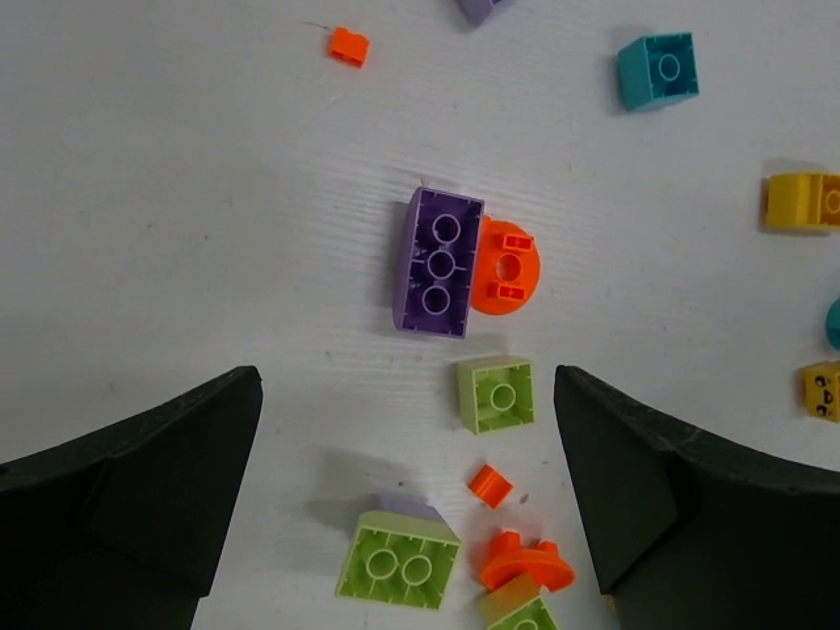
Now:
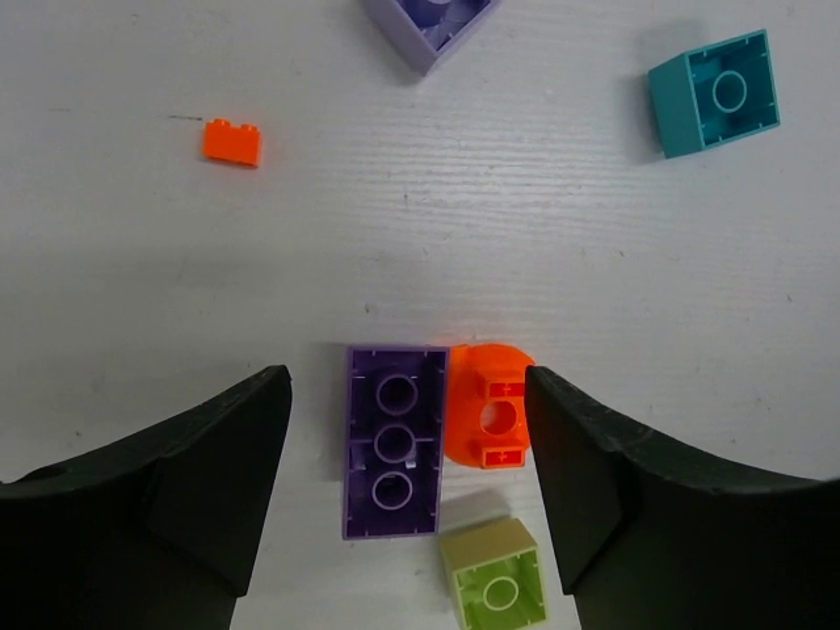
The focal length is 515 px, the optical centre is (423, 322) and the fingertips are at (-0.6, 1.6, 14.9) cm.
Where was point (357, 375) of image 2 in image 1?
[422, 208]
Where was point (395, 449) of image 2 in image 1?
[441, 269]
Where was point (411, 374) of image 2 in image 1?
[457, 216]
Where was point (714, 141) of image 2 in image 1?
[659, 96]
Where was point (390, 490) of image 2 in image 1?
[434, 301]
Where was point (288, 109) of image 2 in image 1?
[385, 32]
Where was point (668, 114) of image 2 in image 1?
[630, 80]
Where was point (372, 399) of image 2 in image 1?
[429, 229]
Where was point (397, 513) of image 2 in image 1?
[437, 319]
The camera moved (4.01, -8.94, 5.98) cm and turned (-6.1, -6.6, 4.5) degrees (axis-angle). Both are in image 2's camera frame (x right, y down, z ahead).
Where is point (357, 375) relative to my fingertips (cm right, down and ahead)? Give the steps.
Match in image 1: (422, 208)
Lens distortion: small
With the camera's turn undone = (422, 208) rotated by (6.1, 6.6, -4.5) degrees = (471, 146)
Shift in y = 146 - 375 = -229 px
Pixels from centre = 146 - 322 = -176 px
Depth = (focal length × move down - pixels from centre × move ahead) / shift = (515 × (-8.94) - (-176) × 5.98) / (-229) = (-4604.1 - (-1052.48)) / (-229) = -3551.62 / (-229) = 15.5 cm
Right of the camera = (x - centre x) × depth / focal length = (357 - 423) × 15.5 / 515 = -2.0 cm
Down from the camera = (y - centre y) × depth / focal length = (375 - 322) × 15.5 / 515 = 1.6 cm
From the fingertips = (right, down, depth) - fingertips = (-2.0, 1.6, 15.5) - (-0.6, 1.6, 14.9) = (-1.4, 0.0, 0.6) cm
Between the fingers? yes
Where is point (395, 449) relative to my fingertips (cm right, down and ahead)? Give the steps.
Match in image 1: (441, 269)
Lens distortion: small
With the camera's turn undone = (441, 269) rotated by (6.1, 6.6, -4.5) degrees = (495, 208)
Shift in y = 208 - 449 = -241 px
Pixels from centre = 208 - 322 = -114 px
Depth = (focal length × move down - pixels from centre × move ahead) / shift = (515 × (-8.94) - (-114) × 5.98) / (-241) = (-4604.1 - (-681.72)) / (-241) = -3922.38 / (-241) = 16.3 cm
Right of the camera = (x - centre x) × depth / focal length = (395 - 423) × 16.3 / 515 = -0.9 cm
Down from the camera = (y - centre y) × depth / focal length = (449 - 322) × 16.3 / 515 = 4.0 cm
From the fingertips = (right, down, depth) - fingertips = (-0.9, 4.0, 16.3) - (-0.6, 1.6, 14.9) = (-0.3, 2.4, 1.4) cm
Between the fingers? no
